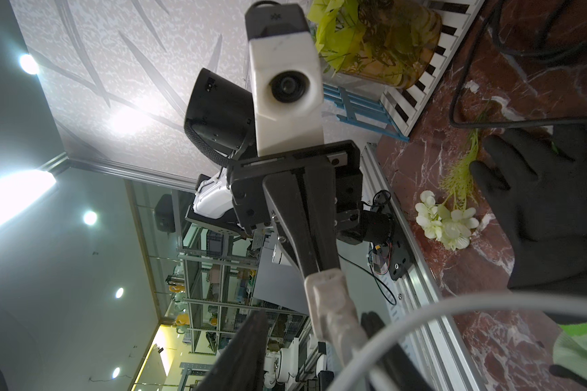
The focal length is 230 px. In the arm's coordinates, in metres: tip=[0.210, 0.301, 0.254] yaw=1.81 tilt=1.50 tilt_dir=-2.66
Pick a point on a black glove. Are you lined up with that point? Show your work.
Black glove: at (551, 198)
Going straight down, the gripper lands: right of the picture
Gap right in the picture ≈ 0.020 m, ignoring height (the point only appears left of the landing spot because of the viewpoint)
Gap up in the picture ≈ 0.124 m
Picture right, in the arm's axes = (cos(yaw), sin(yaw)) = (cos(1.81), sin(1.81)) = (-0.237, 0.972)
Picture up, in the arm's axes = (-sin(yaw), cos(yaw)) = (-0.972, -0.237)
Move = gap right * picture right + gap up * picture up = 0.020 * (-0.237, 0.972) + 0.124 * (-0.972, -0.237) = (-0.125, -0.010) m
Target = tip + move = (0.210, 0.301) + (-0.125, -0.010) = (0.085, 0.291) m
Distance to move = sqrt((-0.125)^2 + (-0.010)^2) = 0.125 m
Lined up (within 0.02 m)? 0.125 >= 0.02, so no
